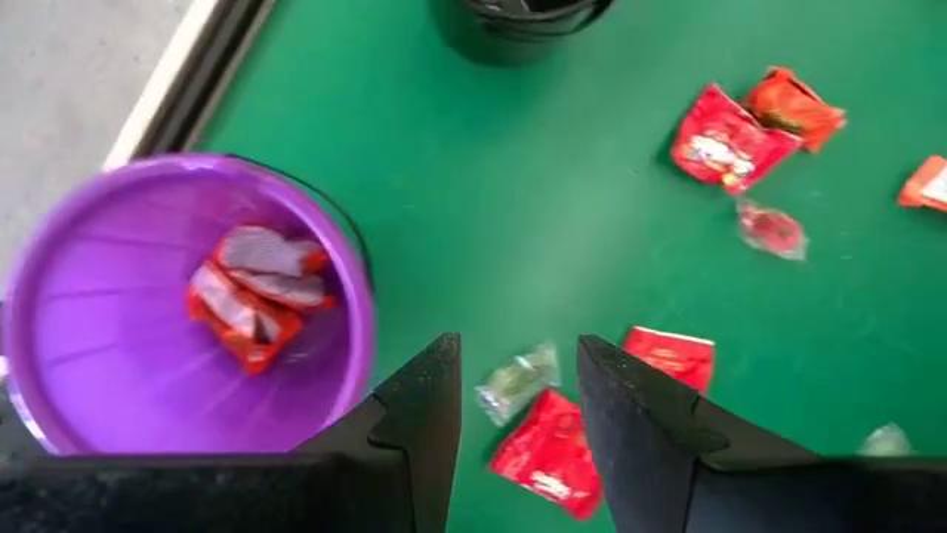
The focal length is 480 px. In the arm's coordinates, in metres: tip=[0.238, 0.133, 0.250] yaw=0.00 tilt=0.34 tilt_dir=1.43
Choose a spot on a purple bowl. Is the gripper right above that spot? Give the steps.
Purple bowl: pixel (89, 311)
Spot straight below the gripper: (476, 292)
Offset right in the image ≈ -0.207 m
Offset up in the image ≈ -0.002 m
Image right, in the arm's axes = (cos(yaw), sin(yaw)) = (cos(0.00), sin(0.00)) = (1.000, 0.000)
Image up, in the arm's axes = (-sin(yaw), cos(yaw)) = (0.000, 1.000)
Move = offset right × image right + offset up × image up = -0.207 × (1.000, 0.000) + (-0.002) × (0.000, 1.000) = (-0.207, -0.002) m
Target = tip + move = (0.238, 0.133) + (-0.207, -0.002) = (0.031, 0.131) m
Length of the move = √((-0.207)² + (-0.002)²) = 0.207 m
Lined up (within 0.02 m)? 0.207 ≥ 0.02, so no
